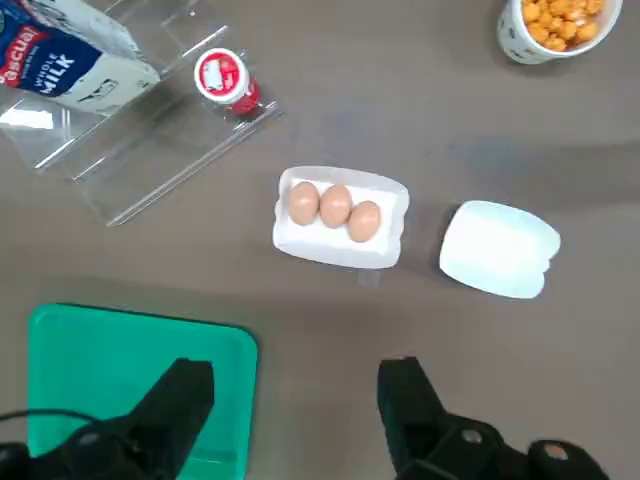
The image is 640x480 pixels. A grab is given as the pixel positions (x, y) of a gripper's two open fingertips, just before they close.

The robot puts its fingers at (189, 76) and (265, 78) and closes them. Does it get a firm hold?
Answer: Yes

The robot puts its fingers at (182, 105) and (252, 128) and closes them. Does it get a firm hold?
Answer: No

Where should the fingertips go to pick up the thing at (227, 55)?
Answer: [[205, 107], [249, 56]]

